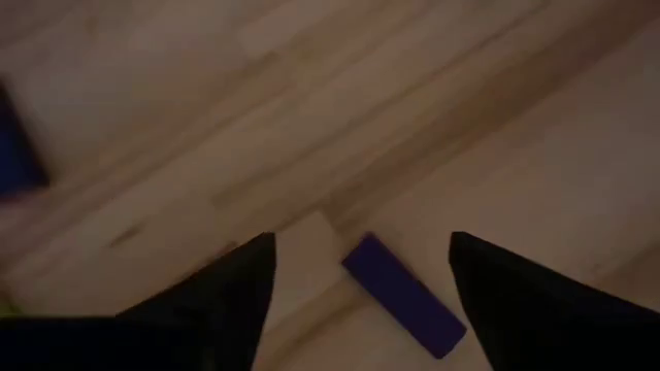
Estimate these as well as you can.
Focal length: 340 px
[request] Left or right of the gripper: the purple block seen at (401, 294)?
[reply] right
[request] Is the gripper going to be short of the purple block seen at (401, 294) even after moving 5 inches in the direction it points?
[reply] no
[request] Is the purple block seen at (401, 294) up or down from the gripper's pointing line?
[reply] down
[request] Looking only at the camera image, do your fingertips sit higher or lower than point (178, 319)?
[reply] higher
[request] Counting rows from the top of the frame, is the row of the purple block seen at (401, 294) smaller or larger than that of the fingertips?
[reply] larger
